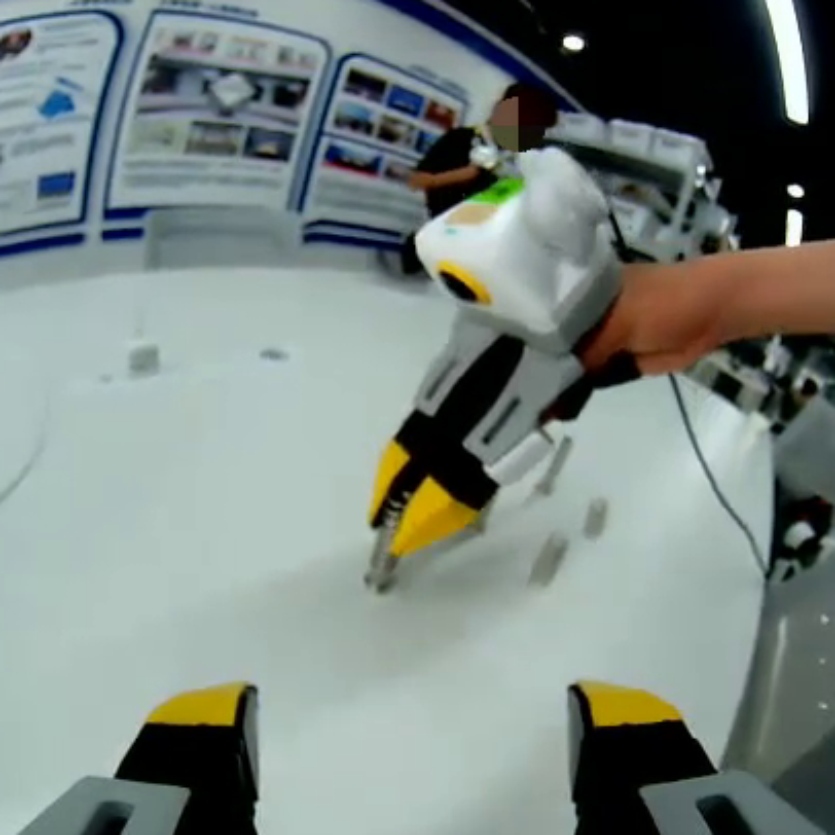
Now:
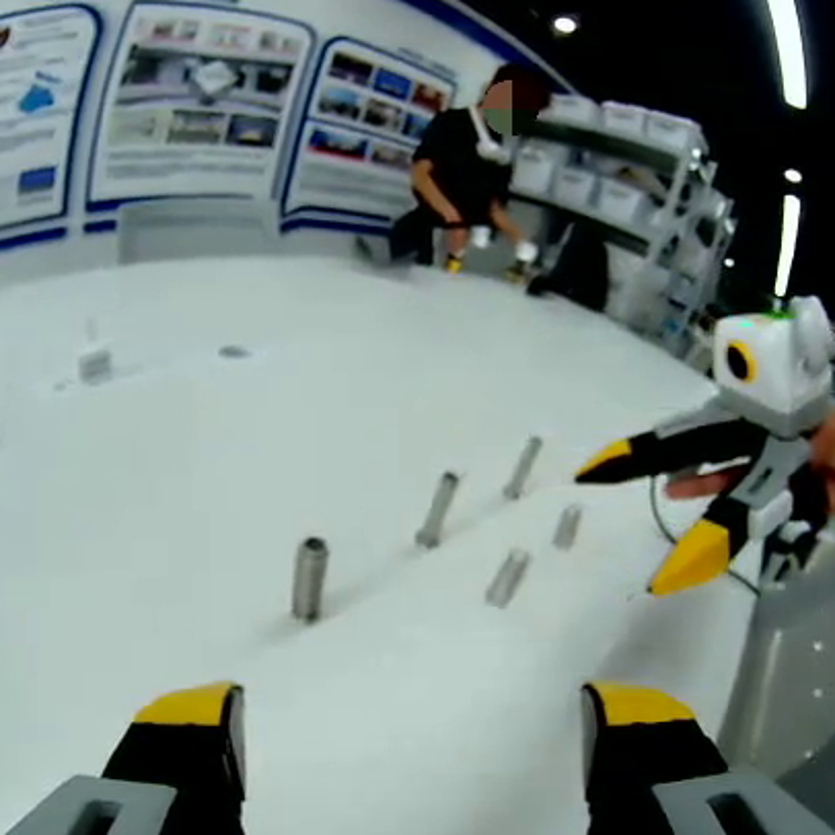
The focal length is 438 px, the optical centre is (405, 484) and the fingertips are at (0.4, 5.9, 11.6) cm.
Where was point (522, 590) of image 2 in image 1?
[559, 575]
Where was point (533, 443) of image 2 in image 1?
[564, 442]
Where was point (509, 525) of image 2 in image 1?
[540, 518]
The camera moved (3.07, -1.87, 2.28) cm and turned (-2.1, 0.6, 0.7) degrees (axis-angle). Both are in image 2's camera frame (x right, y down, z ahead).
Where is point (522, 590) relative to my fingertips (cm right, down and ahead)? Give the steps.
In image 1: (559, 575)
Lens distortion: small
Corrected for the turn = (559, 575) rotated by (2.1, -0.6, -0.7) degrees = (554, 556)
Disparity in y = 556 - 590 = -34 px
Pixels from centre = 556 - 484 = 72 px
Depth = (focal length × move down - pixels from centre × move ahead) / disparity = (438 × (-1.87) - 72 × 2.28) / (-34) = (-819.06 - 164.16) / (-34) = -983.22 / (-34) = 28.9 cm
Right of the camera ≈ 8.1 cm
Down from the camera ≈ 7.3 cm
From the fingertips = (right, down, depth) - fingertips = (8.1, 7.3, 28.9) - (0.4, 5.9, 11.6) = (7.7, 1.4, 17.3) cm
Is that point where the fingertips would close? no
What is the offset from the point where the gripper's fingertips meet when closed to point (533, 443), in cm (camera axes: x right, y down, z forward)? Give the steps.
In image 1: (564, 442)
Lens distortion: too large to triangulate
Depth ≈ 34.7 cm
Right of the camera ≈ 10.5 cm
Down from the camera ≈ -3.4 cm
From the fingertips = (right, down, depth) - fingertips = (10.5, -3.4, 34.7) - (0.4, 5.9, 11.6) = (10.1, -9.3, 23.1) cm
Is that point where the fingertips would close? no
